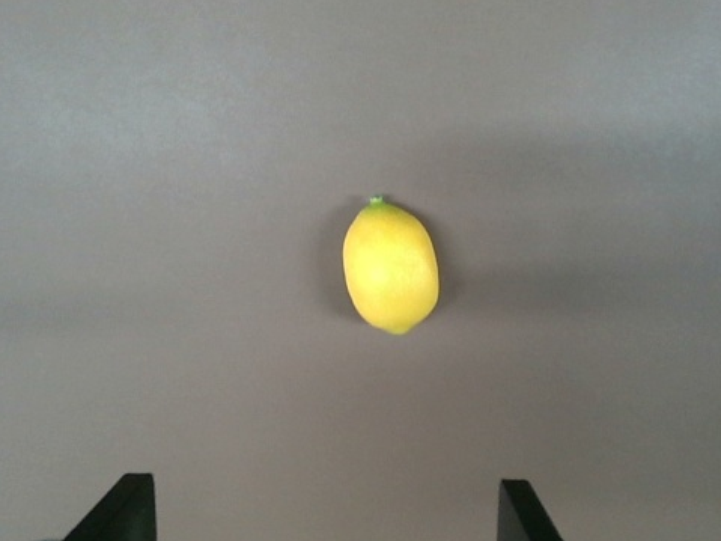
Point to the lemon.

(x=392, y=265)

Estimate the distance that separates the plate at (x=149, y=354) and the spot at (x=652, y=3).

This image doesn't seem to have a plate in it.

